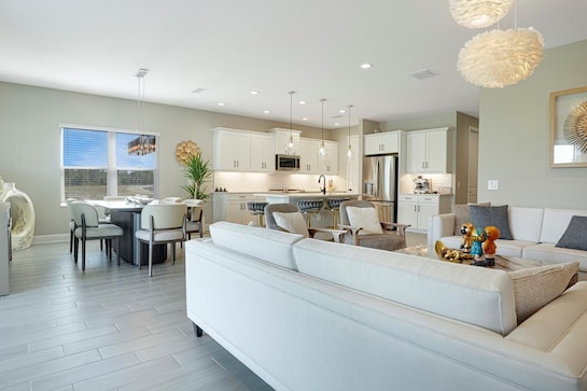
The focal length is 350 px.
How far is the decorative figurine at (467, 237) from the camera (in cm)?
286.9
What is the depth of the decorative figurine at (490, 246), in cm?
269.5
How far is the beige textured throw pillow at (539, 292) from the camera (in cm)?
125.5
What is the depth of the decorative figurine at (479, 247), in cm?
269.5
